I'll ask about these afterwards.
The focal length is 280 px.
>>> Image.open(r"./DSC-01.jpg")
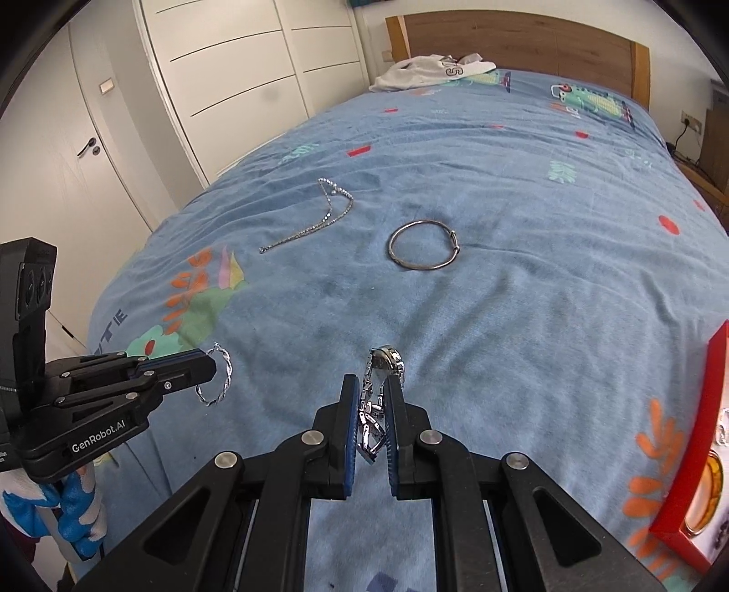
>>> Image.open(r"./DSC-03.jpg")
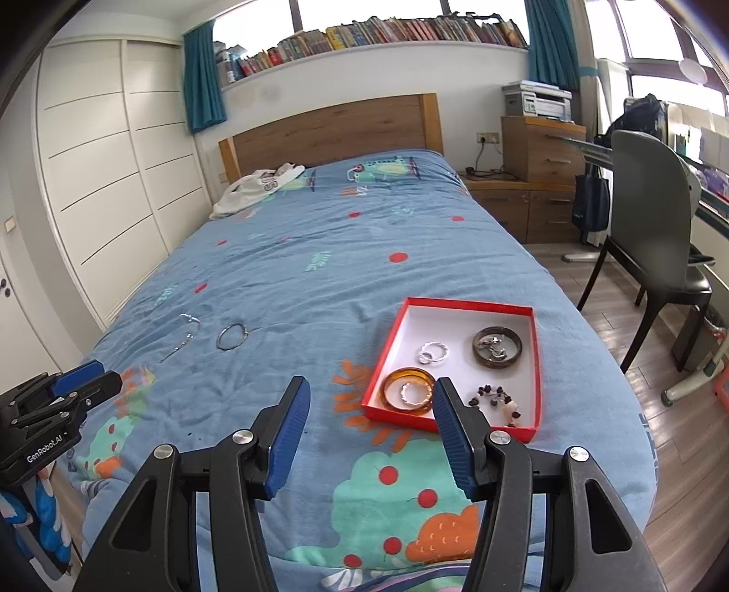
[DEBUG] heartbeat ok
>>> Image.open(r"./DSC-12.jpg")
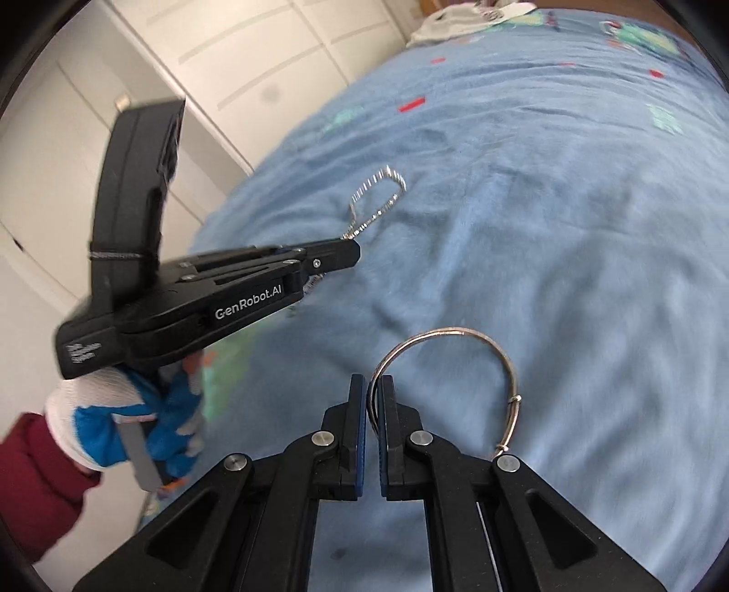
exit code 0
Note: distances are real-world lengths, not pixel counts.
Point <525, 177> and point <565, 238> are 62 mm apart.
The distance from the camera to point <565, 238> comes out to 130 mm.
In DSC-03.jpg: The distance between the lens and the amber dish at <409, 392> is 351 mm.
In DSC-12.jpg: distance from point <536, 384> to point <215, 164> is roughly 1426 mm
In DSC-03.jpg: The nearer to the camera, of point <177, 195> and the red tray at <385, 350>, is the red tray at <385, 350>.
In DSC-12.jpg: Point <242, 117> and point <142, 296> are 1133 mm apart.
